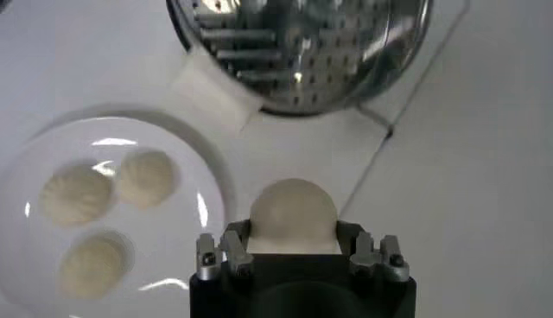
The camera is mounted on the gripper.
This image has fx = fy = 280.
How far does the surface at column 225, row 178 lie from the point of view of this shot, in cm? 51.4
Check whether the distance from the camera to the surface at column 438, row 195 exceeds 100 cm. nope
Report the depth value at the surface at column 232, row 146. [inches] 20.2
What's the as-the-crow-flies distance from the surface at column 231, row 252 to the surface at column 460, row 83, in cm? 70.2
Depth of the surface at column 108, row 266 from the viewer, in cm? 46.5
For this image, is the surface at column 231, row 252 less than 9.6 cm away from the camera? nope
